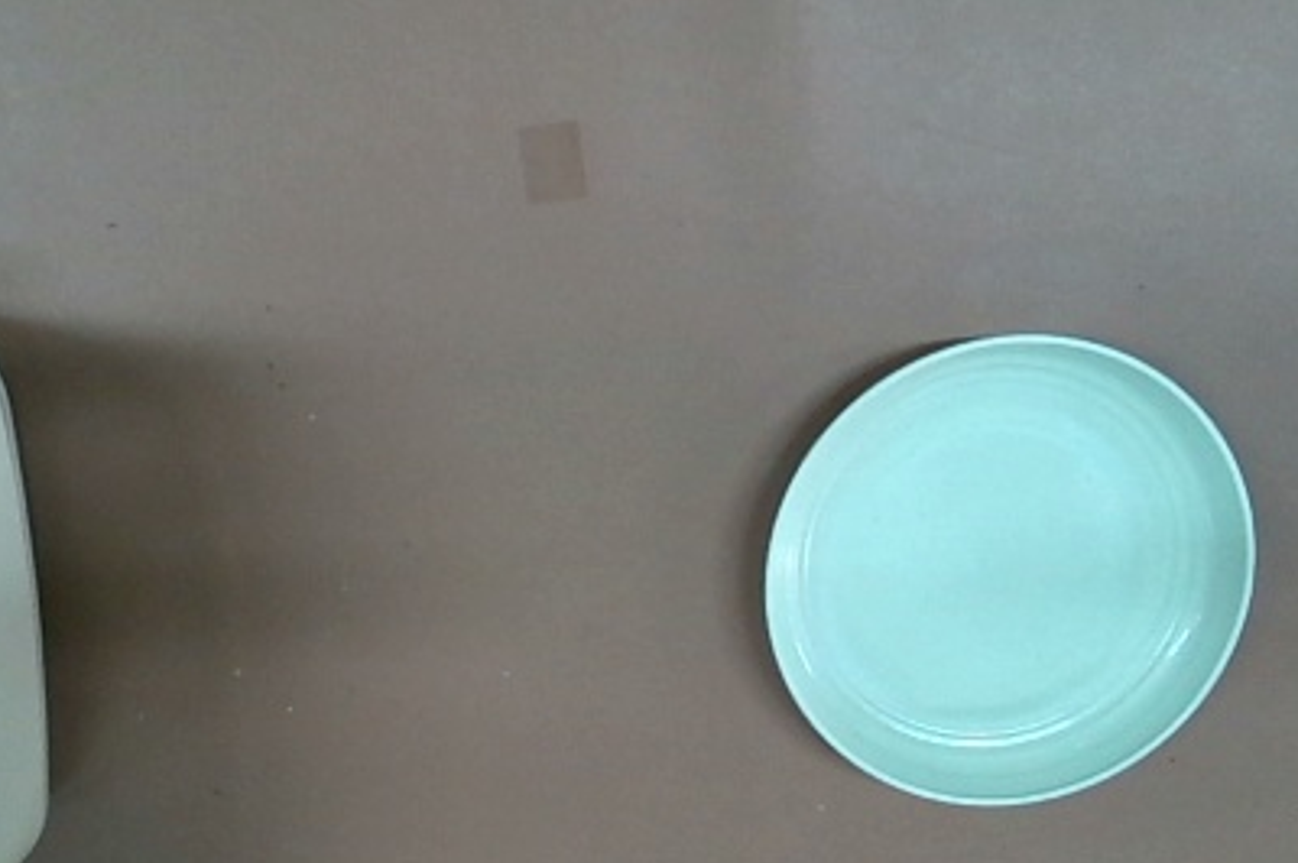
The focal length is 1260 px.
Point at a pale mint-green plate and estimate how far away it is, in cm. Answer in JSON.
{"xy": [1010, 556], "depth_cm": 52.3}
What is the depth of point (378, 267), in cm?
50.4
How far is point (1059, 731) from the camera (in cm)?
53.5
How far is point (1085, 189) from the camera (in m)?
0.499
